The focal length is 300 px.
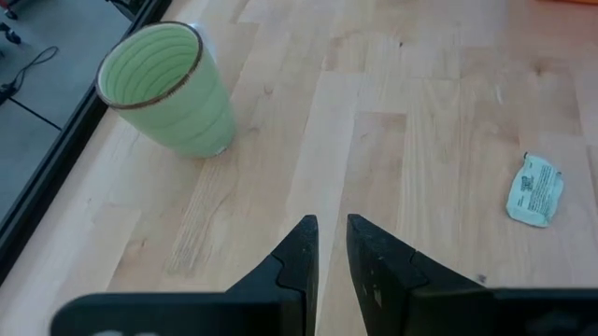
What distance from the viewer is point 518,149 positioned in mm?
250

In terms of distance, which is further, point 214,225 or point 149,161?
point 149,161

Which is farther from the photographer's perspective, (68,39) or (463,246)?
(68,39)

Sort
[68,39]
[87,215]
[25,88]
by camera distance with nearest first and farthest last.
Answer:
[87,215], [25,88], [68,39]

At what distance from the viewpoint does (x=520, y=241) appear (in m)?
0.219

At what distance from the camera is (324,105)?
0.308 meters

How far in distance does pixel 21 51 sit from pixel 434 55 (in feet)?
9.287

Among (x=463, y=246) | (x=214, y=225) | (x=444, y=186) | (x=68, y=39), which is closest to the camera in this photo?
(x=463, y=246)

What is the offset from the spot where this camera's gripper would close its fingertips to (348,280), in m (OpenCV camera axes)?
(0.026, 0.064, 0.120)

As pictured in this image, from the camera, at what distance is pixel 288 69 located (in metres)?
0.340

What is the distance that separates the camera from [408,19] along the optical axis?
0.341 m

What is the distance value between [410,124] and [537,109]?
0.108 metres

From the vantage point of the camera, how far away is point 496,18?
31.8 centimetres

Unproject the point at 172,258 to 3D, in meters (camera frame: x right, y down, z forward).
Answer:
(-0.113, 0.076, 0.264)

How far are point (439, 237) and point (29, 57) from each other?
277.6 centimetres

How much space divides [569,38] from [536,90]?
0.240ft

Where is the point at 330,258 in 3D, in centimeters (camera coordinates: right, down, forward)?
(2.3, 6.9, 23.9)

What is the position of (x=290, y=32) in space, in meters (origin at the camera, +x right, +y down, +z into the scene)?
(-0.014, -0.170, 0.368)

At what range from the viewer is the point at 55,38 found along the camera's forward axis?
2.080 m

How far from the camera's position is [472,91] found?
0.932 ft

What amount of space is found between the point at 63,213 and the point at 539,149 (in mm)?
450

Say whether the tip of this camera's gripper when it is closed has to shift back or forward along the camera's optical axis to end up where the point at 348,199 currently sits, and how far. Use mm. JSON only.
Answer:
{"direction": "forward", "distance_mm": 149}

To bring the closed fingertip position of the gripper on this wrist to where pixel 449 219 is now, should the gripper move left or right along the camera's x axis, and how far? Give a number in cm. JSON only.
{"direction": "right", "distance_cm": 10.6}

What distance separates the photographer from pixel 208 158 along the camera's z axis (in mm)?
305

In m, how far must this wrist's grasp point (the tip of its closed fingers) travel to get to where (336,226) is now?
0.144

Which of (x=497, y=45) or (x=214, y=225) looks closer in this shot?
(x=214, y=225)

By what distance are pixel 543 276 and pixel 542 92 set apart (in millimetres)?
165
